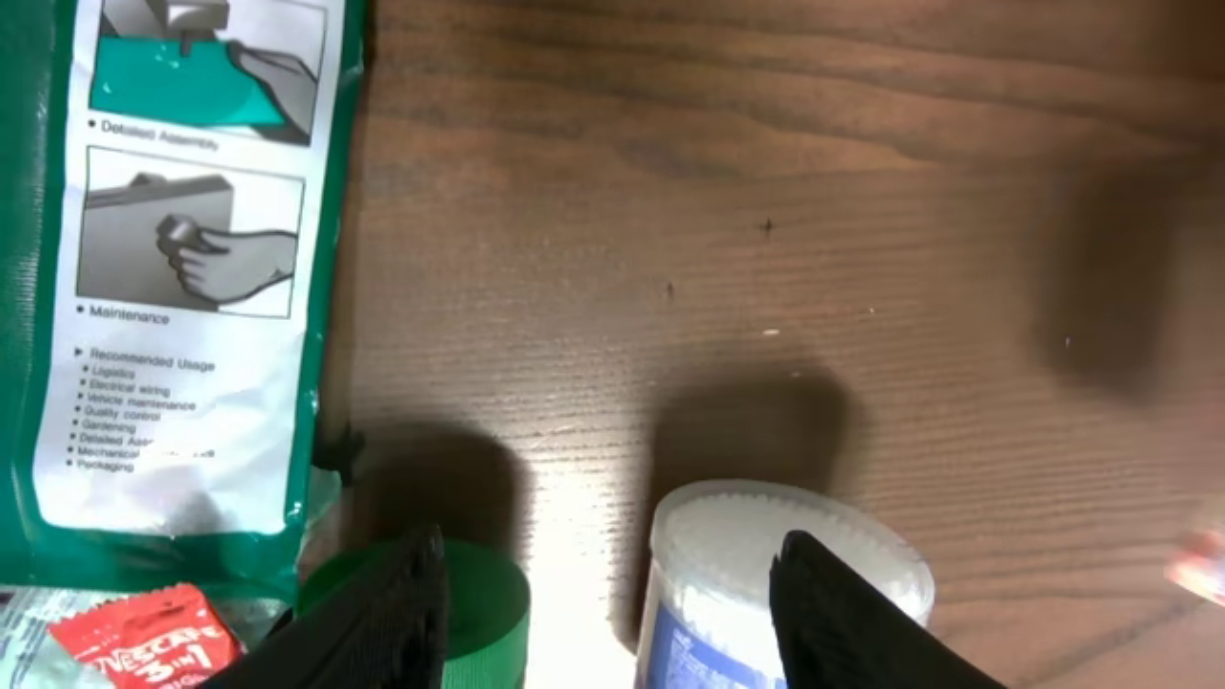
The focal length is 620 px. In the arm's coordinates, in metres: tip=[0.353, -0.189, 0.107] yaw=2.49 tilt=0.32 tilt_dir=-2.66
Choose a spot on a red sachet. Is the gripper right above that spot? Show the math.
Red sachet: pixel (150, 638)
Going straight down, the gripper lands at: (566, 389)
Offset right in the image ≈ -0.112 m
Offset up in the image ≈ -0.054 m
Image right, in the arm's axes = (cos(yaw), sin(yaw)) = (cos(2.49), sin(2.49)) = (-0.795, 0.606)
Image up, in the arm's axes = (-sin(yaw), cos(yaw)) = (-0.606, -0.795)
Move = offset right × image right + offset up × image up = -0.112 × (-0.795, 0.606) + (-0.054) × (-0.606, -0.795) = (0.122, -0.025) m
Goal = tip + move = (0.353, -0.189) + (0.122, -0.025) = (0.475, -0.214) m
Length of the move = √(0.122² + (-0.025)²) = 0.125 m
Lined up (within 0.02 m)? 0.125 ≥ 0.02, so no
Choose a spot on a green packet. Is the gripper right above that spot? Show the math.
Green packet: pixel (177, 113)
Going straight down, the gripper lands at: (566, 389)
Offset right in the image ≈ -0.102 m
Offset up in the image ≈ 0.081 m
Image right, in the arm's axes = (cos(yaw), sin(yaw)) = (cos(2.49), sin(2.49)) = (-0.795, 0.606)
Image up, in the arm's axes = (-sin(yaw), cos(yaw)) = (-0.606, -0.795)
Move = offset right × image right + offset up × image up = -0.102 × (-0.795, 0.606) + 0.081 × (-0.606, -0.795) = (0.032, -0.126) m
Goal = tip + move = (0.353, -0.189) + (0.032, -0.126) = (0.385, -0.315) m
Length of the move = √(0.032² + (-0.126)²) = 0.130 m
Lined up (within 0.02 m)? 0.130 ≥ 0.02, so no
